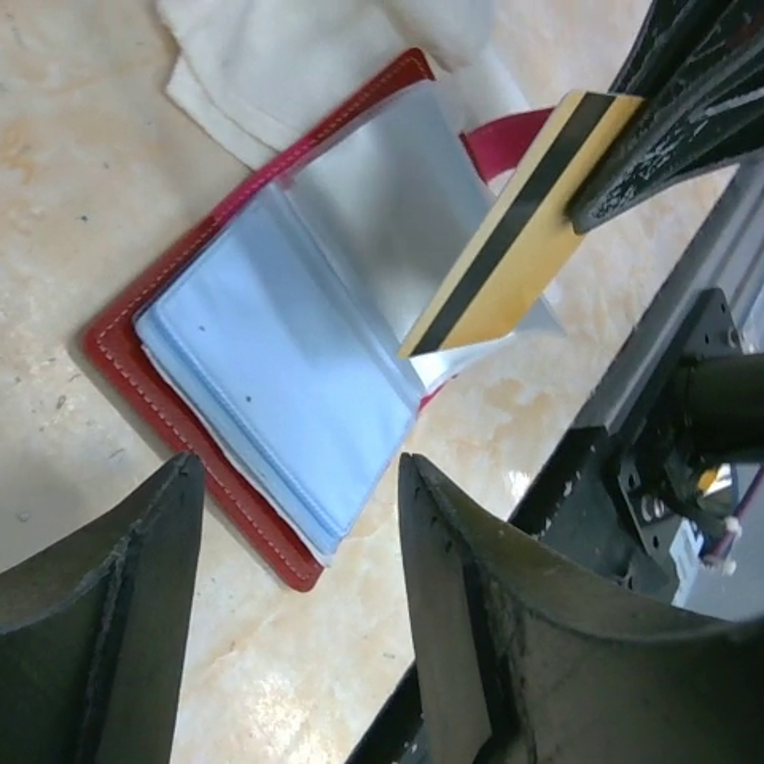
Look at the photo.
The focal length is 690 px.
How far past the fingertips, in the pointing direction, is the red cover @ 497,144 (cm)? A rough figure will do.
15 centimetres along the approach axis.
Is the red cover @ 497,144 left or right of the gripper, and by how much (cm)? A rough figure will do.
Around 7 centimetres right.
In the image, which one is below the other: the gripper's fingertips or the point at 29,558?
In the image, the point at 29,558 is below the gripper's fingertips.
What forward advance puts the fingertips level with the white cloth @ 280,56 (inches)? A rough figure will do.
The white cloth @ 280,56 is 5 inches ahead.
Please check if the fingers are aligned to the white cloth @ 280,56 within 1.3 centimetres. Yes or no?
no
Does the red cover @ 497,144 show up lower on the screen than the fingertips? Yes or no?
No.
